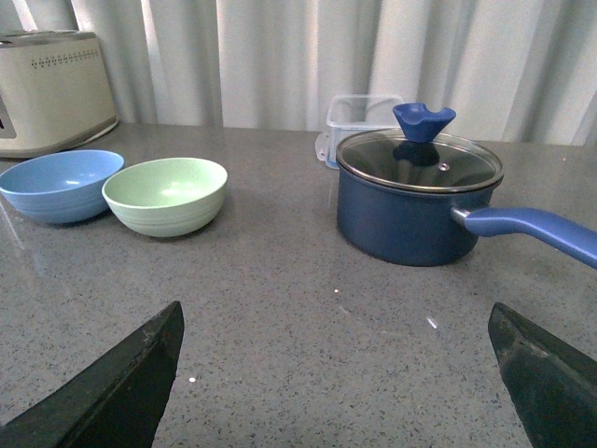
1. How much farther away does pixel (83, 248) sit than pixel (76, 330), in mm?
103 mm more distance.
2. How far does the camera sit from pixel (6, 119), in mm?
579 mm from the camera.
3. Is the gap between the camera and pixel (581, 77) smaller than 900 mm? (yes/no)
Yes
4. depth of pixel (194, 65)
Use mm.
Its depth is about 762 mm.
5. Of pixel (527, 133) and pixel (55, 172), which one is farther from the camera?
The more distant is pixel (527, 133).
